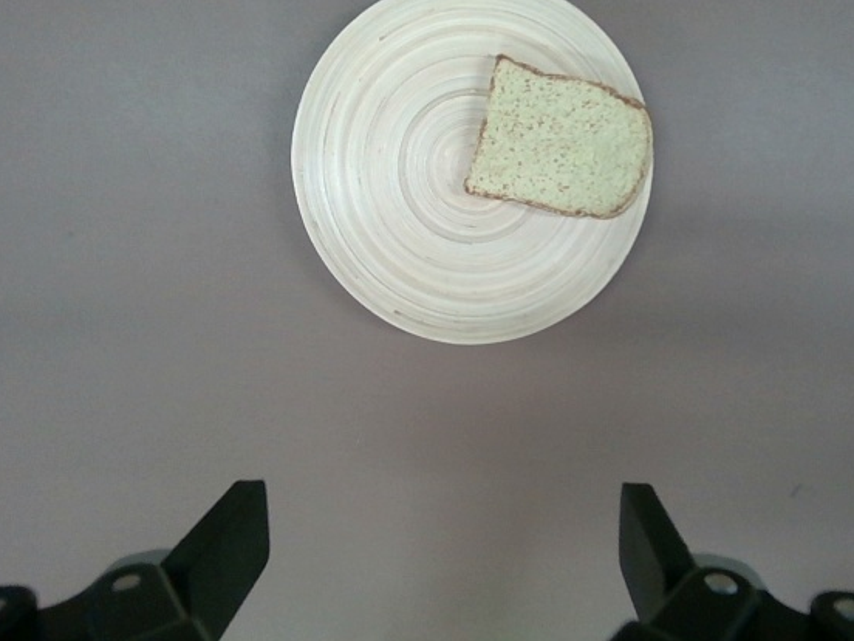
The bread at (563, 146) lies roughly 15.4 inches from the fingertips.
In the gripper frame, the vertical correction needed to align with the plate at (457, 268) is 1.9 inches up.
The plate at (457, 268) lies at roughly 21.3 inches from the camera.
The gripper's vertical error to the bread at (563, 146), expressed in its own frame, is 6.0 inches up.
